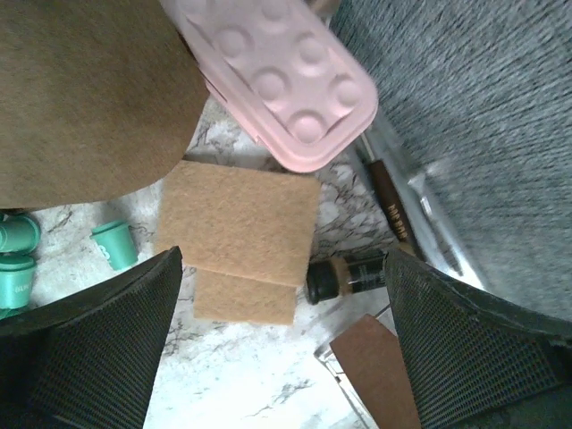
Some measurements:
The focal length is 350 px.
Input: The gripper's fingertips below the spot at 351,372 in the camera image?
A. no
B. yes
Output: A. no
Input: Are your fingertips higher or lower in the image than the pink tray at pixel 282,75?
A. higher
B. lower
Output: B. lower
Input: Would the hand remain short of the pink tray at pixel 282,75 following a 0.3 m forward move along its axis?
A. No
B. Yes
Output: A. No
